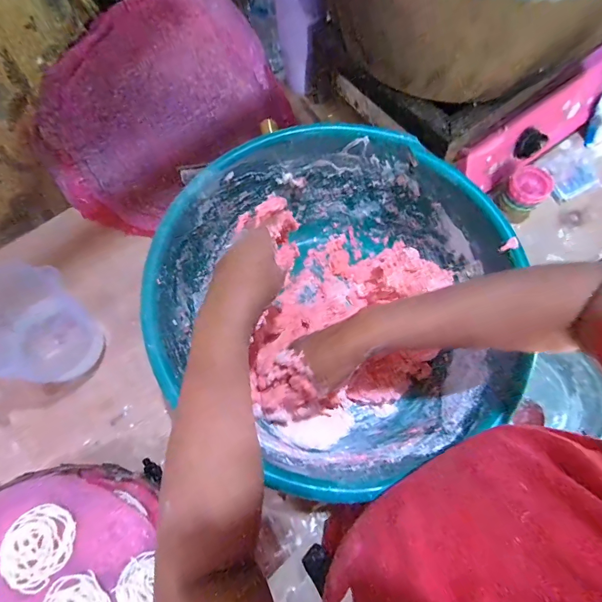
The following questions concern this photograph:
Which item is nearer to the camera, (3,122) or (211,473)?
(211,473)

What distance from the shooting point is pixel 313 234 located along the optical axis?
23.61 inches

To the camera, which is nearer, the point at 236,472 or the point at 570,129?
the point at 236,472

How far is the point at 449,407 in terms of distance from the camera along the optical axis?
0.43 meters

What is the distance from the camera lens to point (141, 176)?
650mm

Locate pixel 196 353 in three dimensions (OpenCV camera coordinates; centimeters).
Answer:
(-9.6, 4.9, 32.4)

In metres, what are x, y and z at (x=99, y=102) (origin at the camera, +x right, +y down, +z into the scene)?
(-0.327, -0.321, 0.580)

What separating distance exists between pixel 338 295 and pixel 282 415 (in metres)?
0.21

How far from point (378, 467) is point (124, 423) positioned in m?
0.36

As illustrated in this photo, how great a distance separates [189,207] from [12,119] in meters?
0.36

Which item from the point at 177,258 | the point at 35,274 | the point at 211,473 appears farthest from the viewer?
the point at 35,274

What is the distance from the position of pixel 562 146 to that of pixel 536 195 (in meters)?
0.20

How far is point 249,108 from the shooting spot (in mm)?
724

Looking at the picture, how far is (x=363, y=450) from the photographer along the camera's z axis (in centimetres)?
43.3

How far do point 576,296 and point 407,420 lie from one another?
256 millimetres

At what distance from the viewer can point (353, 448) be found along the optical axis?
0.44 meters

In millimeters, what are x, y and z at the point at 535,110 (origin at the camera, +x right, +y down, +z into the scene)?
(366, -297, 556)

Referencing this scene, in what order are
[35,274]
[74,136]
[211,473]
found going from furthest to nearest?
[74,136] → [35,274] → [211,473]

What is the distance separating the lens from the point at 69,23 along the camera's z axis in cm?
51.6

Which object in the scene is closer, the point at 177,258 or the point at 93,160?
the point at 177,258

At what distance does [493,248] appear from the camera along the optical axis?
1.435 ft

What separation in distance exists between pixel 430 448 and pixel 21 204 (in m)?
0.77

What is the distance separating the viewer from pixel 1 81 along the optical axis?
0.50 metres
